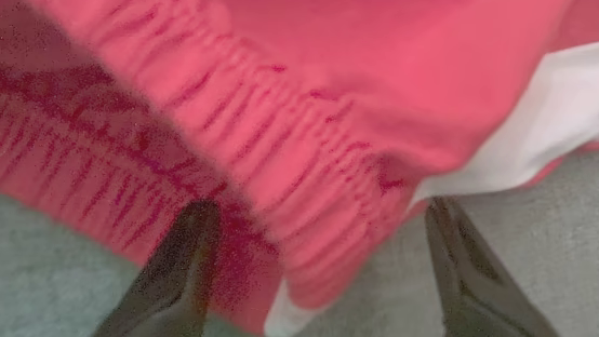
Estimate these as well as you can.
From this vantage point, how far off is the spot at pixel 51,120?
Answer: Estimated at 3.9 in.
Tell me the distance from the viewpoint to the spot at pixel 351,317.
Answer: Approximately 4.7 in.
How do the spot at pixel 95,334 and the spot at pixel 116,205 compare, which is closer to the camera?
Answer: That would be the spot at pixel 95,334.
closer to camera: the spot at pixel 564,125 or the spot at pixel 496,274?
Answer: Looks like the spot at pixel 496,274.
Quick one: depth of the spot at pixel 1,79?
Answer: Roughly 3.7 in.
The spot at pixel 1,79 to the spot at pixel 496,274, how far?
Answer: 3.6 in
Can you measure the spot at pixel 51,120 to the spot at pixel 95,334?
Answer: 1.8 in or so.
